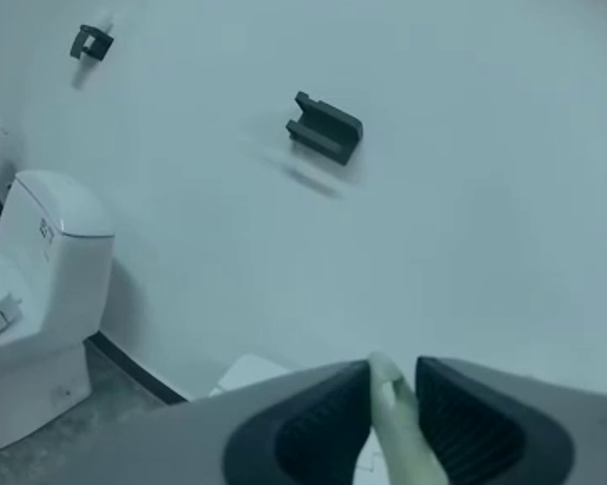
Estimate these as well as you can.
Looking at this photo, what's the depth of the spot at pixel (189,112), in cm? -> around 74.6 centimetres
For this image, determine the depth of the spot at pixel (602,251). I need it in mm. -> around 420 millimetres
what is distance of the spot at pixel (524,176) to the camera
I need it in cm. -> around 49.2 centimetres
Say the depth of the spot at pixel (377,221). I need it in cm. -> around 62.3 centimetres
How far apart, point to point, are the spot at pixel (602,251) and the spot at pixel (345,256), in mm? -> around 830 millimetres
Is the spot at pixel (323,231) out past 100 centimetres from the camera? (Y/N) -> N
